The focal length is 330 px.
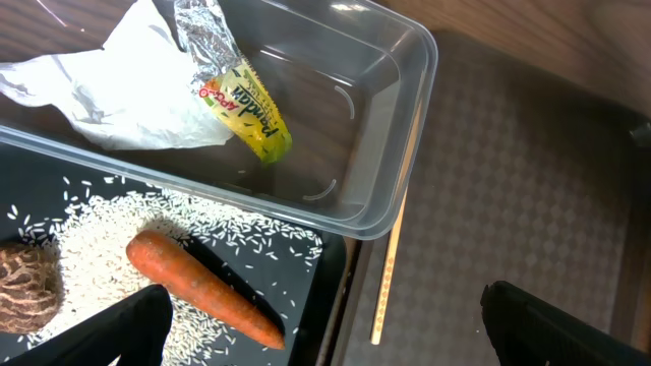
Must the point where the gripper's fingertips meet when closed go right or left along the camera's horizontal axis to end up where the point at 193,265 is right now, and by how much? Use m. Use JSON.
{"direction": "left", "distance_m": 0.093}

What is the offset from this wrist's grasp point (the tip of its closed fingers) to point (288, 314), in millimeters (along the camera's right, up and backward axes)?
(-31, -71, -169)

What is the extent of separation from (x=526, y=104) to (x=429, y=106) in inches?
4.20

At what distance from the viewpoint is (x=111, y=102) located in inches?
9.07

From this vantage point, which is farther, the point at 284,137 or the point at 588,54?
the point at 588,54

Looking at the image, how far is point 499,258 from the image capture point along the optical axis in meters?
0.31

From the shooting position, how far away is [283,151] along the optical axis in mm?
234

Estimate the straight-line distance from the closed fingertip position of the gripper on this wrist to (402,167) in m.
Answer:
0.11

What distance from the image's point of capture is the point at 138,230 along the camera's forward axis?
24.2 cm

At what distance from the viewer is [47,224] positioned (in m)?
0.23

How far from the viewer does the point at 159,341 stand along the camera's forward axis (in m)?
0.09

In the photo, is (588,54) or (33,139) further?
(588,54)

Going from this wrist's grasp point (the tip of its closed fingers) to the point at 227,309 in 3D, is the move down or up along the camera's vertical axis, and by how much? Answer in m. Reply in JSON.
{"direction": "down", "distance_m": 0.056}

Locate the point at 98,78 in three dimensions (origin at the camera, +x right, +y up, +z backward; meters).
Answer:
(-0.162, 0.074, -0.230)

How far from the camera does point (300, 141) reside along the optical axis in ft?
0.90

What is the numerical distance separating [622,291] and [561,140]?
168mm

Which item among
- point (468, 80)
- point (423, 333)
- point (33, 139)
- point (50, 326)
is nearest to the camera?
point (33, 139)

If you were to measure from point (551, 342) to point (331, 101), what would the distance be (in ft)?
0.79

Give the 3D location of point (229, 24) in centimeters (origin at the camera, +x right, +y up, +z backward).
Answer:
(-7.5, 12.0, -24.8)

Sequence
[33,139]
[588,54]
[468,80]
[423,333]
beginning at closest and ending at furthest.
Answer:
[33,139]
[423,333]
[468,80]
[588,54]

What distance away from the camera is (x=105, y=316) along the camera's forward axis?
2.80 inches

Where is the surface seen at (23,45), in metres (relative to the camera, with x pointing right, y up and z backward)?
(-0.217, 0.099, -0.233)

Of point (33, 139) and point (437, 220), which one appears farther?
point (437, 220)

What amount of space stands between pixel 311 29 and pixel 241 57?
52 millimetres

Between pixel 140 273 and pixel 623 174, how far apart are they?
0.47 metres

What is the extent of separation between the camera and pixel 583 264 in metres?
0.33

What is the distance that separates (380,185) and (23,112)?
9.76 inches
